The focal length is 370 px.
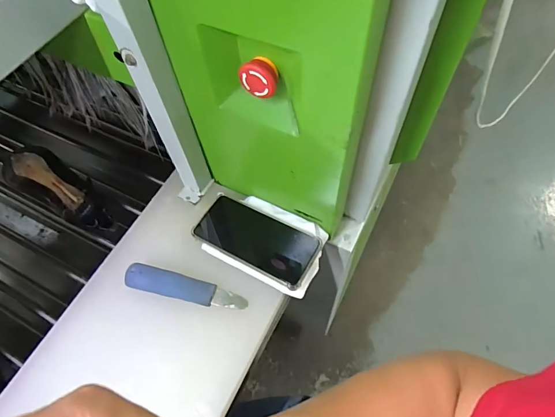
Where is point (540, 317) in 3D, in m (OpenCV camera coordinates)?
(0.828, 0.344, 1.174)

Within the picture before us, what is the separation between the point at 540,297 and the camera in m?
1.196

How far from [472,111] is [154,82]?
4.944 ft

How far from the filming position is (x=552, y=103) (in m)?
1.559

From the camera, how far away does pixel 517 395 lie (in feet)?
0.775

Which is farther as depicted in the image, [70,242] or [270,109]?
[70,242]

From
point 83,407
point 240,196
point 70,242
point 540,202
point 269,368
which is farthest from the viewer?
point 540,202

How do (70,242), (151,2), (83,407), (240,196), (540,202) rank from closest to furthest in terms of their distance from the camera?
1. (83,407)
2. (151,2)
3. (240,196)
4. (70,242)
5. (540,202)

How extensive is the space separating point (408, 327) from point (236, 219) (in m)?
0.769

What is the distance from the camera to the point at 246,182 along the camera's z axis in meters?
0.560

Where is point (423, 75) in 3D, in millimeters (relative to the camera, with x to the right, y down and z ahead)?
(156, -142, 398)

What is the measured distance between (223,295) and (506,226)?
118.4 cm

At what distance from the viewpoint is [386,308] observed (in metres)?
1.190

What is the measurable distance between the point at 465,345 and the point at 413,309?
171mm

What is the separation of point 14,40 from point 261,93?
219 mm

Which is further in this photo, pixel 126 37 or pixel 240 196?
pixel 240 196

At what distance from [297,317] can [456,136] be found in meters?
0.970

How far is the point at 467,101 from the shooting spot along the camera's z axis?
5.177ft

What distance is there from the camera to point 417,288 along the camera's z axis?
1202 millimetres

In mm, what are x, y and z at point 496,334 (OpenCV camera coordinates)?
(670, 386, 1143)

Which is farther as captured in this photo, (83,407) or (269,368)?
(269,368)

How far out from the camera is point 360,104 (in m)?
0.362

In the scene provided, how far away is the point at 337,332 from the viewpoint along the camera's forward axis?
114.4cm
